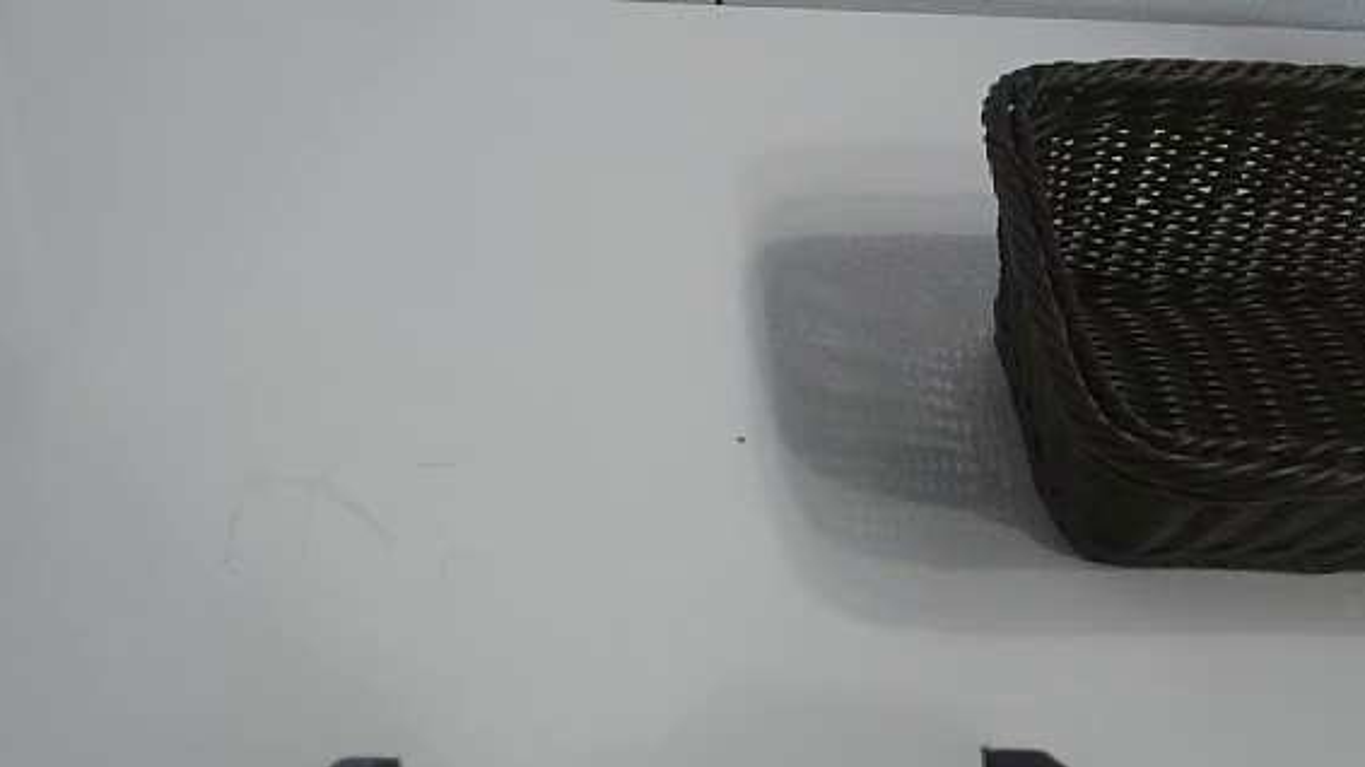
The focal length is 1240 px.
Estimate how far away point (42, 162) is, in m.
0.544
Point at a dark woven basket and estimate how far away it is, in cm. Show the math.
Location: (1231, 235)
Edge pixels: (1221, 63), (1221, 565)
Apparent size = 565 - 63 = 502 px
Real size: about 18.6 cm
Distance from the camera = focal length * real size / apparent size = 1240 * 18.6 / 502 = 45.9 cm
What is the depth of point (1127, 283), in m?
0.520
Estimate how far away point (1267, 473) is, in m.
0.355
